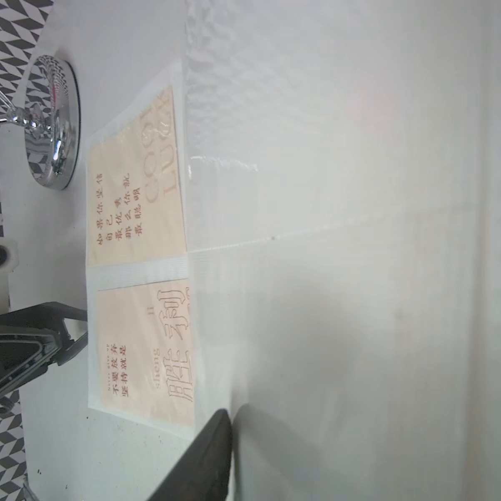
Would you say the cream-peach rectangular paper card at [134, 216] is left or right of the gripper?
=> Left
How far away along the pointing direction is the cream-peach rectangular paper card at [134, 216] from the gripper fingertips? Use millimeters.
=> 122 mm
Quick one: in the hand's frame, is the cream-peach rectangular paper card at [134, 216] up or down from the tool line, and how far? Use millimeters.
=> Up: 25 mm
